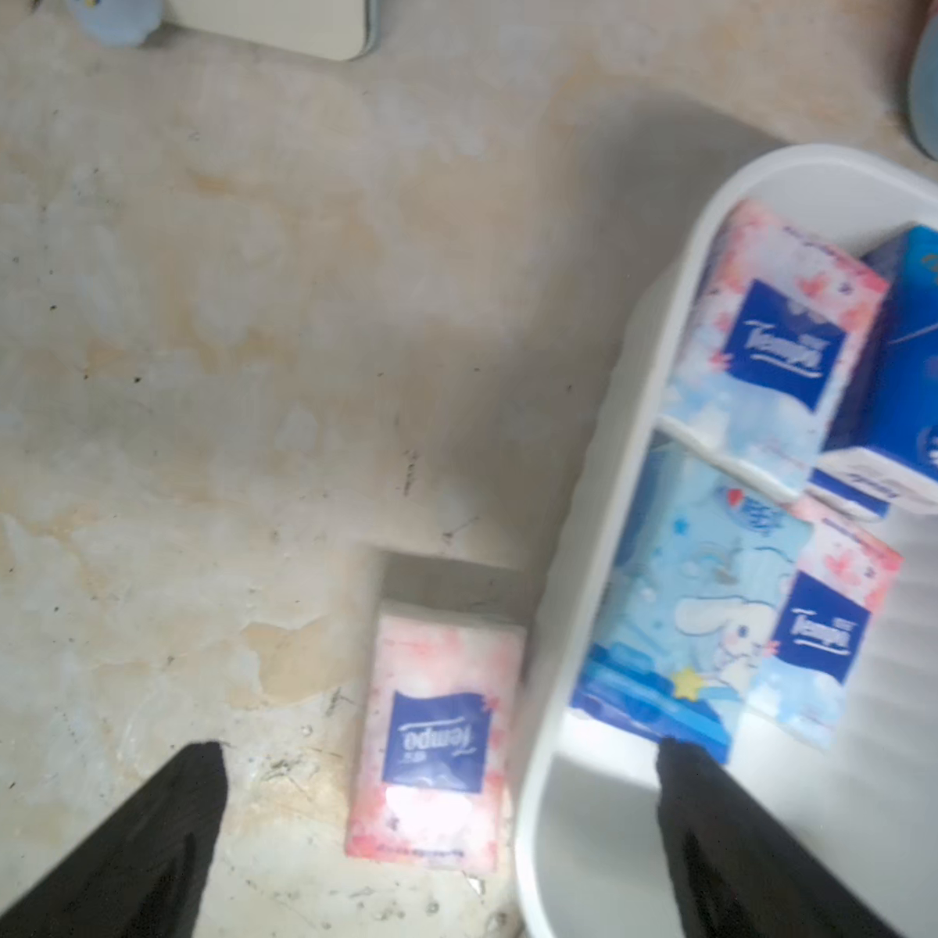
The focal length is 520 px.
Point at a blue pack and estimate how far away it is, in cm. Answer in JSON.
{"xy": [706, 558], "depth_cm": 14.8}
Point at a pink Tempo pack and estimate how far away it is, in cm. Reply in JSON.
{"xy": [430, 779], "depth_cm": 17.0}
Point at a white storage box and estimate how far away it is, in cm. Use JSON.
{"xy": [930, 809], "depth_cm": 18.4}
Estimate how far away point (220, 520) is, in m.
0.193
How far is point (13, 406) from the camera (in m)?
0.186
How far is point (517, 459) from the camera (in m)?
0.208
